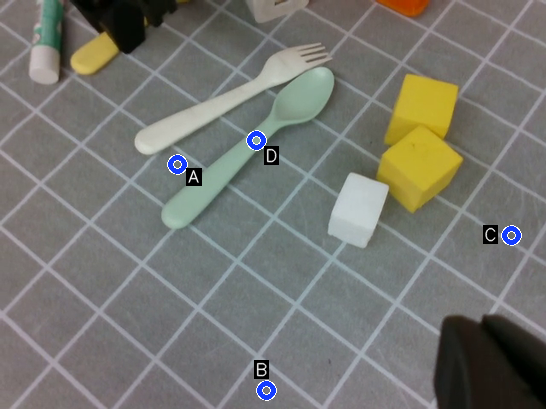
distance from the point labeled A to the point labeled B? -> About 6.5 in
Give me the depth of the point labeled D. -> About 14.2 in
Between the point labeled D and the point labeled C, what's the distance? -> About 7.1 in
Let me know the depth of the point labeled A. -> About 14.4 in
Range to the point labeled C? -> About 13.5 in
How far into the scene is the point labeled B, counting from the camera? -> About 12.2 in
